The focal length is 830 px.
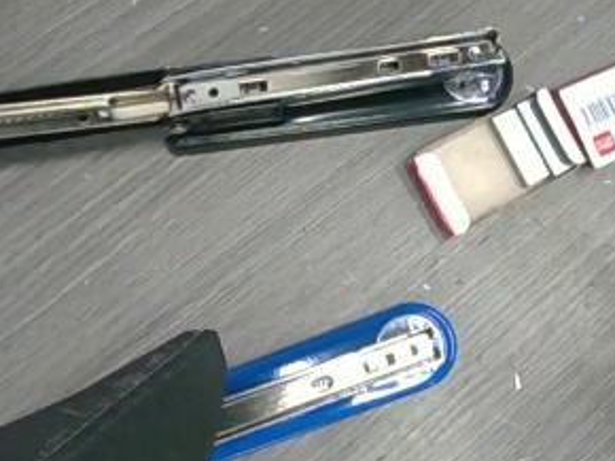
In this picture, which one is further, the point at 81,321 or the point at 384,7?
the point at 384,7

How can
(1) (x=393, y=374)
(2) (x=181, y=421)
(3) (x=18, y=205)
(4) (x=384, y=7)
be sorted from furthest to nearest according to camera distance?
1. (4) (x=384, y=7)
2. (3) (x=18, y=205)
3. (1) (x=393, y=374)
4. (2) (x=181, y=421)

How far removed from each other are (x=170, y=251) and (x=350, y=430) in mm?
104

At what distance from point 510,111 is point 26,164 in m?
0.20

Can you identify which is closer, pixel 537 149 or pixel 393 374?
pixel 393 374

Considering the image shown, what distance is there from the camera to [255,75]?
34.0 cm

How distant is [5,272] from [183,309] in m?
0.07

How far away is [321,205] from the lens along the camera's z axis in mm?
359

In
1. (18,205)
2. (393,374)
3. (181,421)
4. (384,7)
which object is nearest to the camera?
(181,421)

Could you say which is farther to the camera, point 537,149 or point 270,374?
point 537,149

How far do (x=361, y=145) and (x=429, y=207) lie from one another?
40 mm

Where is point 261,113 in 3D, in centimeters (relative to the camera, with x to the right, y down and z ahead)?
(-1.7, -4.7, 34.4)

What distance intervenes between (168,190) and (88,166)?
3.3cm

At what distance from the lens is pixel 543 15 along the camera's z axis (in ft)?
1.25

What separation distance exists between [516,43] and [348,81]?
0.300 ft

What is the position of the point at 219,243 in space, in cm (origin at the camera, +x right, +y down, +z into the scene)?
(-3.5, 0.5, 35.3)

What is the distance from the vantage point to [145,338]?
0.34m

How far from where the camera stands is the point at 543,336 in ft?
1.17

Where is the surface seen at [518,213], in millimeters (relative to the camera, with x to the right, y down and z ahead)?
(94, -8, 365)

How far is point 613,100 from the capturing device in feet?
1.20

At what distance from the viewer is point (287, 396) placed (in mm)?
319

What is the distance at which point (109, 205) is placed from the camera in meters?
0.35

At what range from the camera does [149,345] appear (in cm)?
34.5
